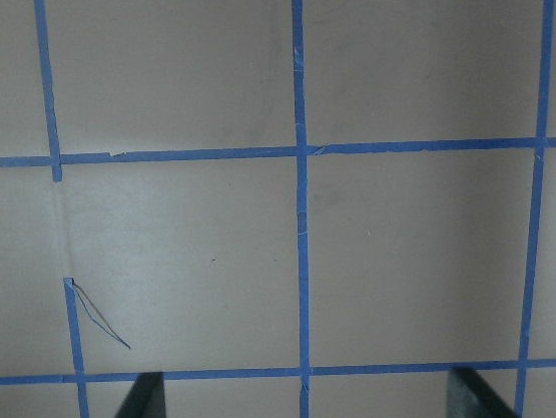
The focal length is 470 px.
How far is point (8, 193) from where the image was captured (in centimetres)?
46.7

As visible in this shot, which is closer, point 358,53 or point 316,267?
point 358,53

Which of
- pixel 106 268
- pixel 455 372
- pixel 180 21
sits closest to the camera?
pixel 455 372

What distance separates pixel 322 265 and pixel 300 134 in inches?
5.39

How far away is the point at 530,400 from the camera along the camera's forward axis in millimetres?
523

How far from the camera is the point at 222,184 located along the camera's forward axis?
47.1 centimetres

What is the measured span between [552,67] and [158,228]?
42.0 centimetres

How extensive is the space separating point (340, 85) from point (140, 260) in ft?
0.882

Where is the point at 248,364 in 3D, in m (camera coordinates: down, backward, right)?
(0.170, -0.508, -0.032)

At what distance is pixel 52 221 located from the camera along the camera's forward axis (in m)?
0.474

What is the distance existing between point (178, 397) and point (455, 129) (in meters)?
0.408

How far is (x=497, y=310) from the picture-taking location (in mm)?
503

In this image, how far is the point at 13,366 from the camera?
50.2 centimetres

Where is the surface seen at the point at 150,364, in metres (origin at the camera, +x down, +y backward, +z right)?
(0.170, -0.506, -0.139)

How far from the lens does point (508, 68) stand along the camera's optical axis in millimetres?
456

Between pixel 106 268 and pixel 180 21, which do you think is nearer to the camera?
pixel 180 21

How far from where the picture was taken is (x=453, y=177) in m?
0.475

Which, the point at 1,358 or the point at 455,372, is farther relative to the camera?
the point at 1,358

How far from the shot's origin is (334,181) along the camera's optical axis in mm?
473

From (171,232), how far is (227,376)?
6.78 inches

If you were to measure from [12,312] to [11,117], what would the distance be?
0.205 m

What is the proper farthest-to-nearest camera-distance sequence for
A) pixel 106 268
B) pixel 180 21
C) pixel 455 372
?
1. pixel 106 268
2. pixel 180 21
3. pixel 455 372

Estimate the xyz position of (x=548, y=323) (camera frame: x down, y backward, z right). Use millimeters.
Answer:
(123, -507, 292)
